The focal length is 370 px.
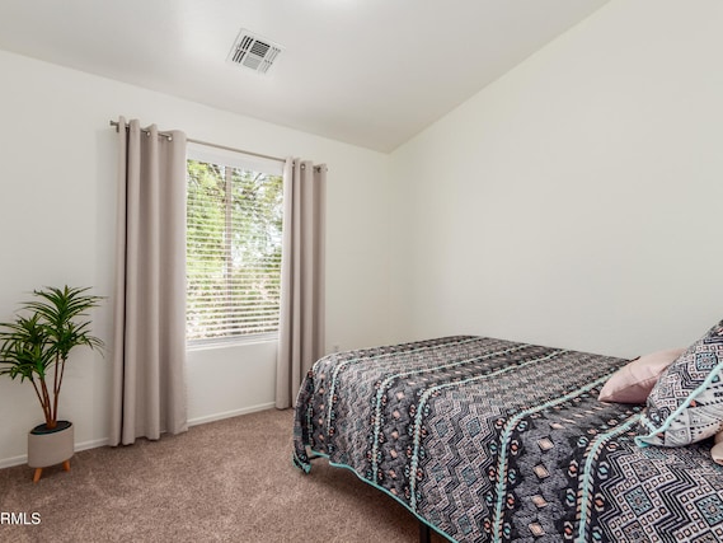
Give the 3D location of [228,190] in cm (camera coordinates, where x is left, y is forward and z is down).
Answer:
(113, 312, -69)

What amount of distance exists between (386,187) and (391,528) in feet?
10.5

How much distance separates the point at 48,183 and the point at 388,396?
256 cm

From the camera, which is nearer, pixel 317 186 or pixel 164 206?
pixel 164 206

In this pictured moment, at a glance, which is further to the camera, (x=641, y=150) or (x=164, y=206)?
(x=164, y=206)

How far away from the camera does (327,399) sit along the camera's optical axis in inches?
79.9

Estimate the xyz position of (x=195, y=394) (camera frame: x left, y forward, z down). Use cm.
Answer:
(134, 295, 99)

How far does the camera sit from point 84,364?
8.18 feet

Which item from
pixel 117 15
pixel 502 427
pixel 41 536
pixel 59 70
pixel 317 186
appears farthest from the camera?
pixel 317 186

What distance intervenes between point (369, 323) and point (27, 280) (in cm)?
278

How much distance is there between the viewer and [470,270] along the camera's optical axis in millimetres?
3111

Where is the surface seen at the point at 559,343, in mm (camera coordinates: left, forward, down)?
(-1326, 2481, 484)

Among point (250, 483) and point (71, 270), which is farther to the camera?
point (71, 270)

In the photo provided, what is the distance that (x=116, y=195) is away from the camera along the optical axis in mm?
2598

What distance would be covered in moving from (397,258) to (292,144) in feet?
5.07

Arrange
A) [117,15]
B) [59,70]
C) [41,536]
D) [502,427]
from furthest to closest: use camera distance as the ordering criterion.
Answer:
[59,70] → [117,15] → [41,536] → [502,427]

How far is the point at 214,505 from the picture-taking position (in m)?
1.86

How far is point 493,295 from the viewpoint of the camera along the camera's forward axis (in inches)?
115

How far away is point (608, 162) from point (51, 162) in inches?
139

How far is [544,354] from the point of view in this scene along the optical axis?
2299 mm

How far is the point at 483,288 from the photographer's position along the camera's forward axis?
118 inches

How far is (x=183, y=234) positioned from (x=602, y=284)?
2.88 meters

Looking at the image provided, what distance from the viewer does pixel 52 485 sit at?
80.2 inches
